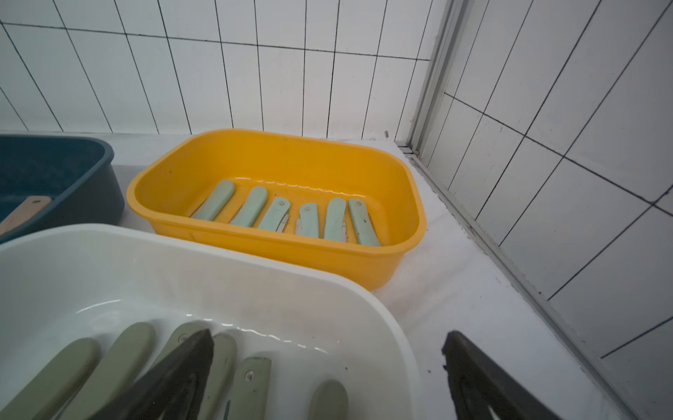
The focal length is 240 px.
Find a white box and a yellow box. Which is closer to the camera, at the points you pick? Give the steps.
White box: at (146, 272), depth ≈ 16.6 cm
Yellow box: at (291, 163), depth ≈ 30.1 cm
Comparison: 16.6 < 30.1
Answer: white box
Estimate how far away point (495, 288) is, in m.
0.228
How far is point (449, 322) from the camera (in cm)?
19.8
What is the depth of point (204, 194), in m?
0.280
